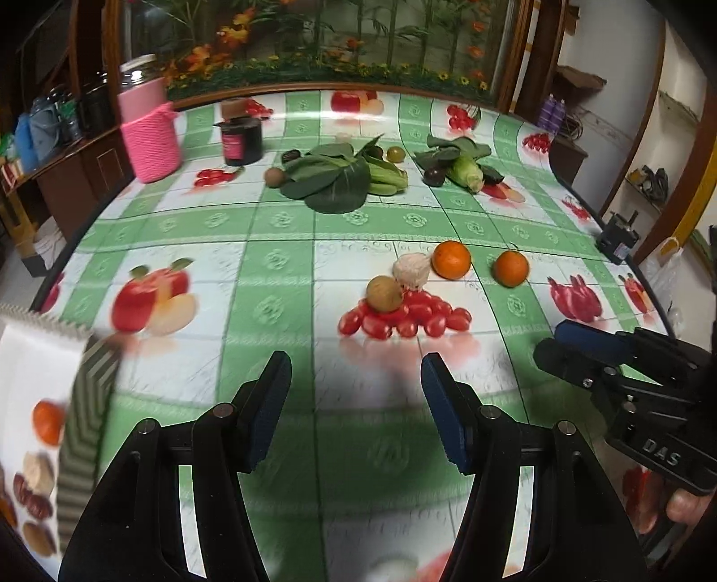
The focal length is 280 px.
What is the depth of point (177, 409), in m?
0.129
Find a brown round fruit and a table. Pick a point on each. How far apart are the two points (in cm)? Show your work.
Brown round fruit: pixel (383, 293), depth ≈ 17.7 cm
Table: pixel (215, 251), depth ≈ 21.2 cm
Offset across the image ≈ 14.1 cm
Depth offset = 21.2 - 17.7 = 3.5 cm
Distance = √(offset across the image² + depth offset²) = √(14.1² + 3.5²) = 14.5 cm
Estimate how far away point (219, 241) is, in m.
0.219
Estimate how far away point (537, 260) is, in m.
0.248
